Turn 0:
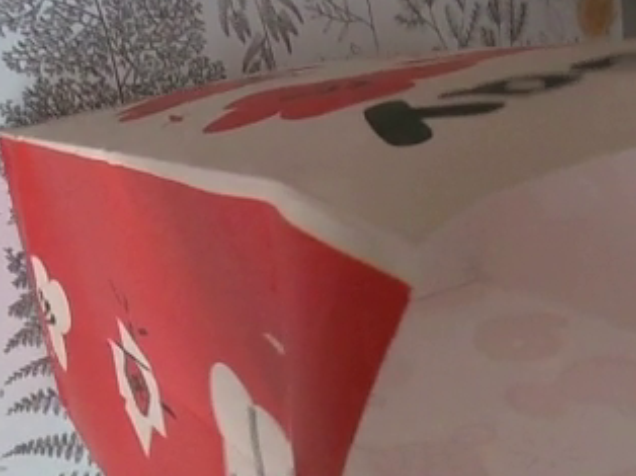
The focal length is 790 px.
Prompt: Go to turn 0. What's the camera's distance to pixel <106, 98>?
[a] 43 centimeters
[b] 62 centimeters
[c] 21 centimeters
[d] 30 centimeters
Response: [d]

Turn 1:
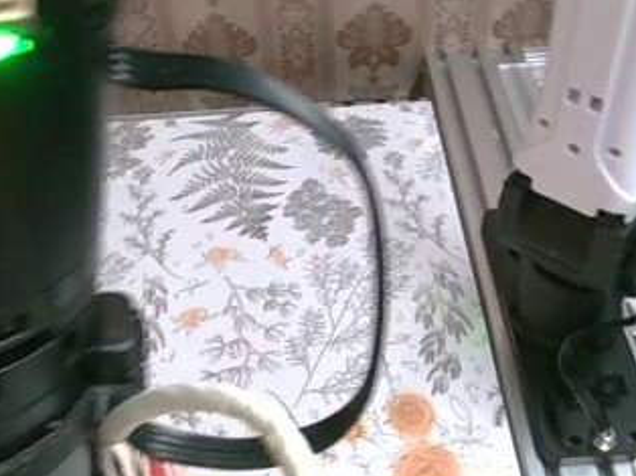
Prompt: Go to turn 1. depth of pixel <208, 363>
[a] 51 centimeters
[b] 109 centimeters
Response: [a]

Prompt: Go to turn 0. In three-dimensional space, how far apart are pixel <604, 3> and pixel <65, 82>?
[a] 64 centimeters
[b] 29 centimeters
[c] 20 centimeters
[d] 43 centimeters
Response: [b]

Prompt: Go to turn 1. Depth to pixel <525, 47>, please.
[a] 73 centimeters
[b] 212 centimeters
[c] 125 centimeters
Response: [a]

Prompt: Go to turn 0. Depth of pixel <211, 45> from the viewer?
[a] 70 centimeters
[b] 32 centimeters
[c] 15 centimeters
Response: [b]

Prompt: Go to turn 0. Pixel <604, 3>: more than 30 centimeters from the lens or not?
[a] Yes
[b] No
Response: [a]

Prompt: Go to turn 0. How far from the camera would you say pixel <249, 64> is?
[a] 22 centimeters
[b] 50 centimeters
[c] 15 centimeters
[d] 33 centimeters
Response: [d]

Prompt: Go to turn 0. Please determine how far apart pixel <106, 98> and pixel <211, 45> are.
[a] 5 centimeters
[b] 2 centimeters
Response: [a]

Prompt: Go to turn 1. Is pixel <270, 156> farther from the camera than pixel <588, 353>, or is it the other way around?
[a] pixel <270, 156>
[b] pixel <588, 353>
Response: [a]

